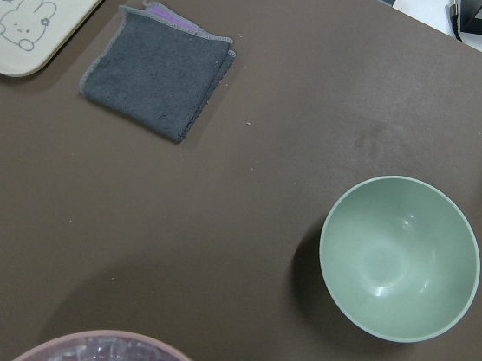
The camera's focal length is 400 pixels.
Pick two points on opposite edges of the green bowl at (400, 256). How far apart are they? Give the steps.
True size ~ 13.3 cm
Opposite edges: (400, 177), (400, 341)
Size in the image = 341 - 177 = 164 px
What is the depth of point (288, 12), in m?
0.466
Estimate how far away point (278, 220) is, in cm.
39.3
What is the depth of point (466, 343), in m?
0.367
